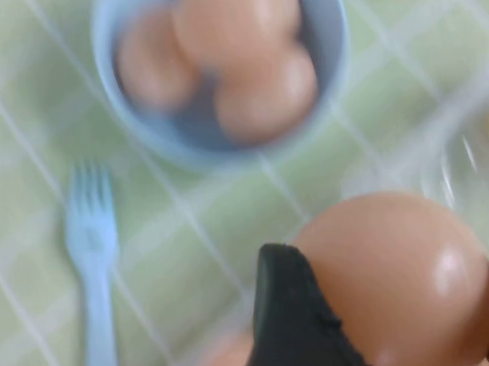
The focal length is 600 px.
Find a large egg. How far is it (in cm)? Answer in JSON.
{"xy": [267, 92], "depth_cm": 27.7}
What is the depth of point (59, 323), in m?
0.305
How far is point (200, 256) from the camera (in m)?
0.308
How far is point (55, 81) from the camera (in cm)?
34.1
